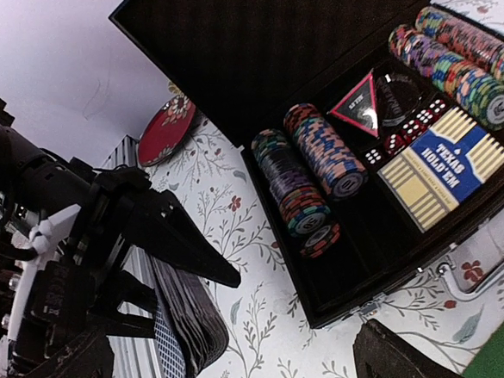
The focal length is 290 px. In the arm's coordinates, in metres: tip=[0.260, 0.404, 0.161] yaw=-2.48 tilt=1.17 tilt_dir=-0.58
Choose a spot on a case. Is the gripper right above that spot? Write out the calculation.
Case: at (250, 52)
Spot straight below the gripper: (354, 347)
Offset right in the picture ≈ -0.005 m
Offset up in the picture ≈ 0.269 m
Picture right, in the arm's axes = (cos(yaw), sin(yaw)) = (cos(-2.48), sin(-2.48)) = (-0.789, -0.614)
Picture up, in the arm's axes = (-sin(yaw), cos(yaw)) = (0.614, -0.789)
Move = offset right * picture right + offset up * picture up = -0.005 * (-0.789, -0.614) + 0.269 * (0.614, -0.789) = (0.169, -0.209) m
Target = tip + move = (0.260, 0.404) + (0.169, -0.209) = (0.429, 0.195) m
Distance to move = sqrt(0.169^2 + (-0.209)^2) = 0.269 m
Lined up (within 0.02 m)? 0.269 >= 0.02, so no
